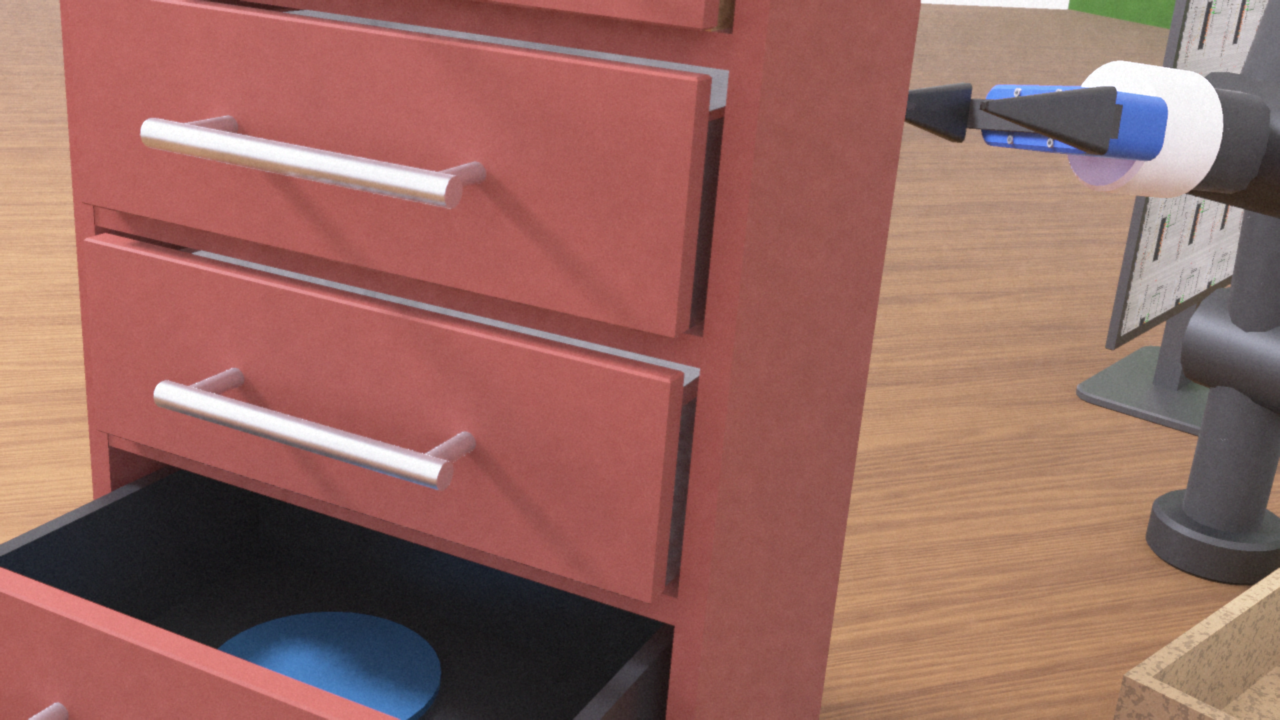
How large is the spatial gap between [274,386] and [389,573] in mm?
160

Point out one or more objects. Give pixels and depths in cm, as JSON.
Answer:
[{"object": "coaster", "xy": [347, 659], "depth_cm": 62.4}]

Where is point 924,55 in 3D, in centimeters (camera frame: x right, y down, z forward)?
(82.2, -88.0, 396.2)

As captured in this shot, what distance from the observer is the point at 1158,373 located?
1390 mm

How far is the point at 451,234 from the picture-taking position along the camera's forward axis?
492 mm

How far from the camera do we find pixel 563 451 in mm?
497

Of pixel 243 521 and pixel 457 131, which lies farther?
pixel 243 521

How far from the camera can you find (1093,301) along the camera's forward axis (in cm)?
170.1

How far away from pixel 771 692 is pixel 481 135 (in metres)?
0.291

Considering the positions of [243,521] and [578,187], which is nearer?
[578,187]

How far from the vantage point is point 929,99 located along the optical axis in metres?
0.775

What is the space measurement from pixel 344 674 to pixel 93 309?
0.633 ft

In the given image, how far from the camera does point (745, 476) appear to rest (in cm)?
51.2

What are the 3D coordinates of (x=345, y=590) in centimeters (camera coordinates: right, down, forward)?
(-14.8, 11.6, 68.8)

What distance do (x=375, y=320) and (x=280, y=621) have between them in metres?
0.204

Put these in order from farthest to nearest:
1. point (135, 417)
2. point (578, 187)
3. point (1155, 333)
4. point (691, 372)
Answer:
point (1155, 333), point (691, 372), point (135, 417), point (578, 187)

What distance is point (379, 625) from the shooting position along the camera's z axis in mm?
653

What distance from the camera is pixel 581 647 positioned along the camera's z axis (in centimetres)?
63.8
